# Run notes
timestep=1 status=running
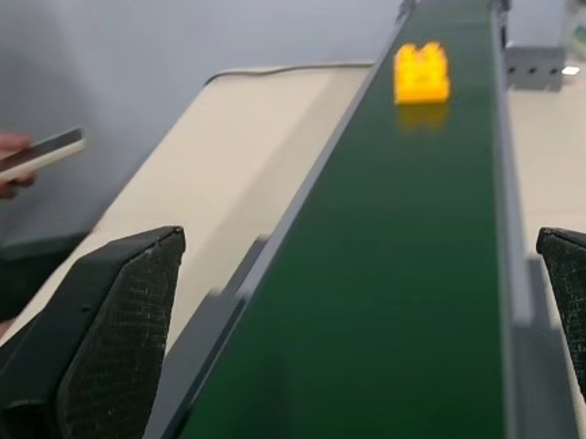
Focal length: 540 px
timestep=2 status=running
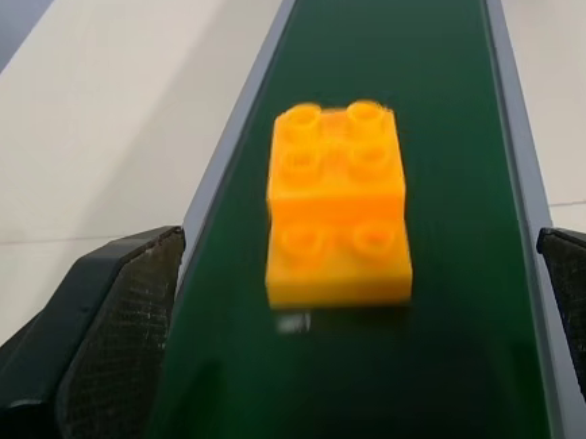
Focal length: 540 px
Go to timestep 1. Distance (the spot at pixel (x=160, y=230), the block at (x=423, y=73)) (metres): 0.27
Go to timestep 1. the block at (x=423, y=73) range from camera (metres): 0.33
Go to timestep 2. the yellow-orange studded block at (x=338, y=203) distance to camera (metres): 0.11
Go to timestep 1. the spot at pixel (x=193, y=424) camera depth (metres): 0.14
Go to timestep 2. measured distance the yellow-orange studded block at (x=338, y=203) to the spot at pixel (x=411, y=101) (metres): 0.07
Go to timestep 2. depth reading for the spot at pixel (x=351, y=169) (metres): 0.11
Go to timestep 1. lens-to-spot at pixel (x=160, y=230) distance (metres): 0.10
